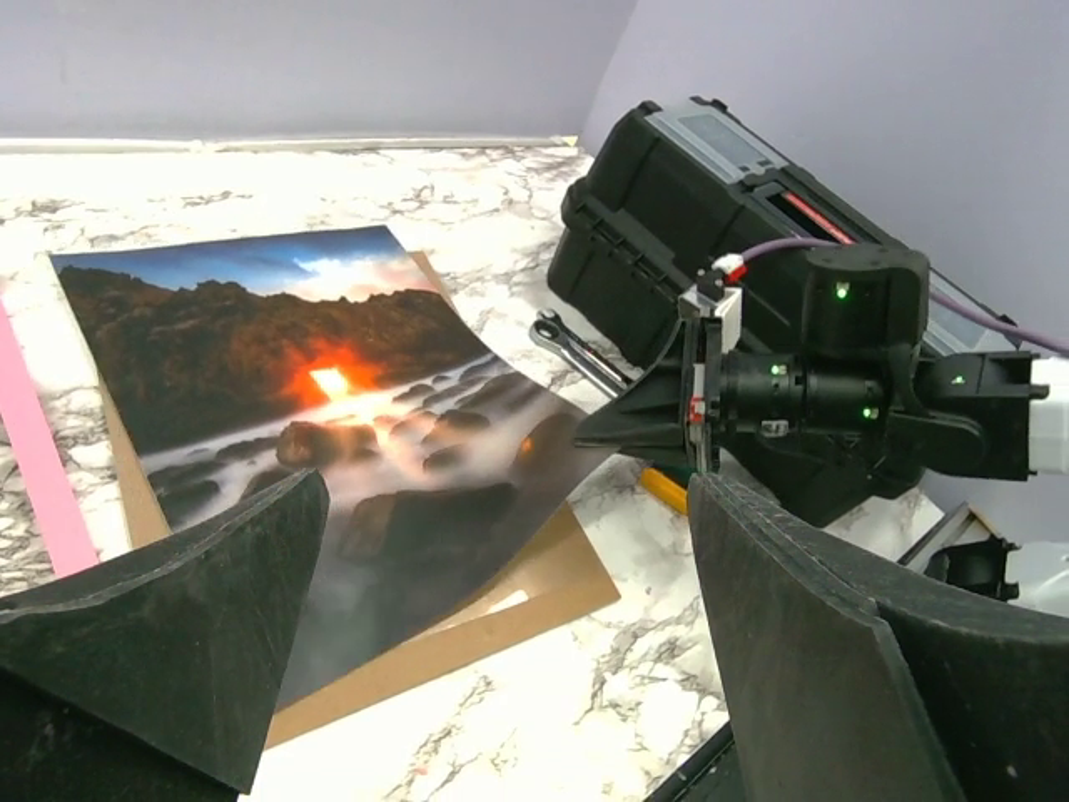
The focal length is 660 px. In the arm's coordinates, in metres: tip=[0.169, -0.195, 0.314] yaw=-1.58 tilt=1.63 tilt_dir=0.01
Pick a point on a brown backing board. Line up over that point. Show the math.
Brown backing board: at (555, 583)
Spot straight below the gripper: (332, 798)
Error right in the image ~ 0.133 m
Error up in the image ~ 0.153 m
Image right, in the arm's axes = (cos(yaw), sin(yaw)) = (cos(-1.58), sin(-1.58)) = (-0.009, -1.000)
Image up, in the arm's axes = (-sin(yaw), cos(yaw)) = (1.000, -0.009)
Move = error right * image right + error up * image up = 0.133 * (-0.009, -1.000) + 0.153 * (1.000, -0.009) = (0.152, -0.134) m
Target = tip + move = (0.169, -0.195) + (0.152, -0.134) = (0.321, -0.329) m
Length of the move = sqrt(0.152**2 + (-0.134)**2) = 0.203 m
Lined up before moving (within 0.02 m)? 0.203 >= 0.02, so no
